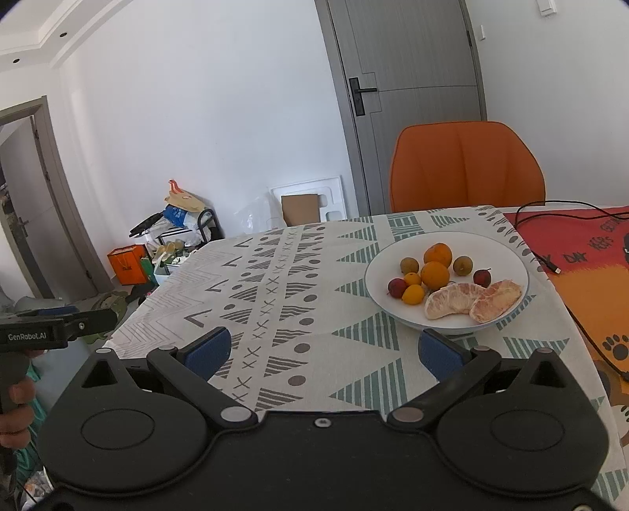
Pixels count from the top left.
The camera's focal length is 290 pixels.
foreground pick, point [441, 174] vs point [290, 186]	Point [441, 174].
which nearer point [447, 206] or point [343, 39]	Point [447, 206].
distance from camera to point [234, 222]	2.01m.
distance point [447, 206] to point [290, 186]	1.23m.
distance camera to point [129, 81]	1.51m.
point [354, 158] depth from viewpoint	1.68m.
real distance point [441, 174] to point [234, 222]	1.59m.
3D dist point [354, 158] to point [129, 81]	1.78m.
